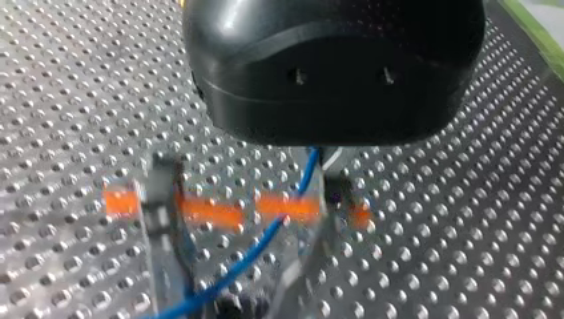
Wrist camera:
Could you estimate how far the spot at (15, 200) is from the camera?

around 24.8 cm

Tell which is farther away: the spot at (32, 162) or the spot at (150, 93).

the spot at (150, 93)

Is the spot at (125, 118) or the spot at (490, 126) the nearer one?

the spot at (125, 118)

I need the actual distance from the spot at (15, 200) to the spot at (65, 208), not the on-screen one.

around 3.0 cm

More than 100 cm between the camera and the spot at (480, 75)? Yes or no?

no

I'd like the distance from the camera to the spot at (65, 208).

around 25.0 cm

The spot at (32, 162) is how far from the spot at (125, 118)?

around 7.1 cm

